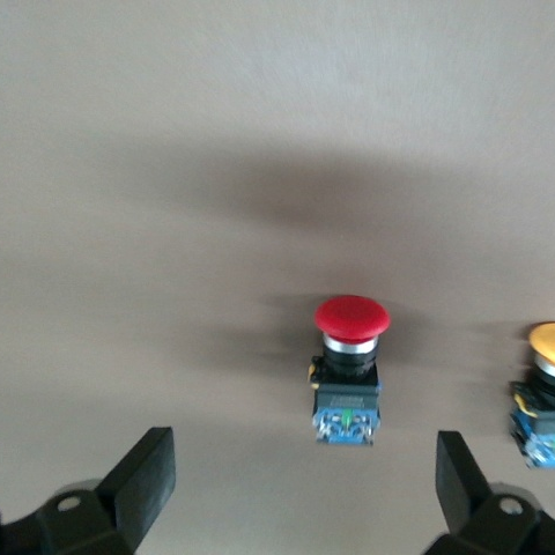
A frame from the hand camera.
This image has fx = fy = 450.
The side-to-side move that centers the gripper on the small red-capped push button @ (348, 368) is 0.016 metres to the right.
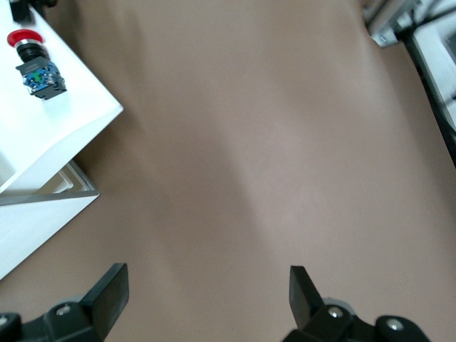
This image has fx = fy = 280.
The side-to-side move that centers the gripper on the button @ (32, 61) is 0.226 metres to the left.
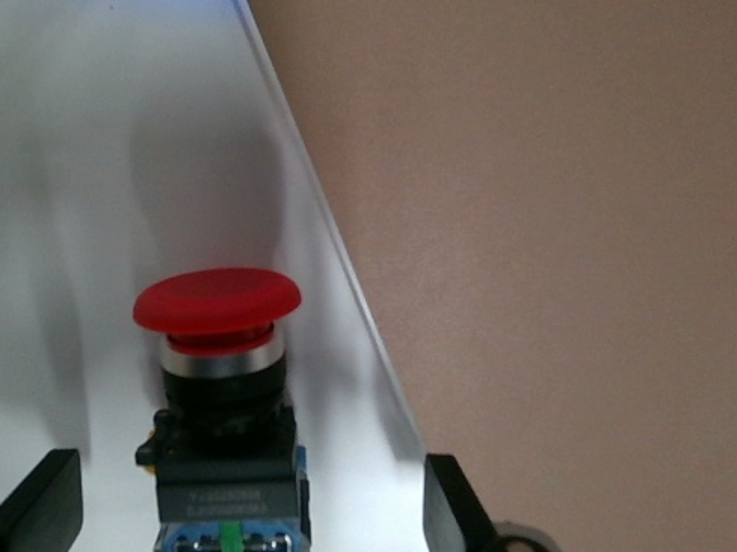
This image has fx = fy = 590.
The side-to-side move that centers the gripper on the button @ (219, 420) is 0.007 metres to the left.
